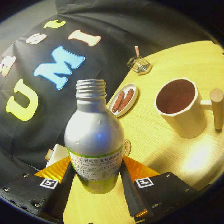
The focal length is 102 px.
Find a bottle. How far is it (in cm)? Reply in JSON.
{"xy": [94, 140], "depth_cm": 8.2}
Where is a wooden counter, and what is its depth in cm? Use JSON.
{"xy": [175, 149], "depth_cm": 16.4}
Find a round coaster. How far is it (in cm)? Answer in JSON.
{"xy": [127, 147], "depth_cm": 29.6}
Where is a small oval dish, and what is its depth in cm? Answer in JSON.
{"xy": [123, 99], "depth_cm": 49.6}
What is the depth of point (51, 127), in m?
0.693
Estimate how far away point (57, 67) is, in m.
0.631
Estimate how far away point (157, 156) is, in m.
0.193
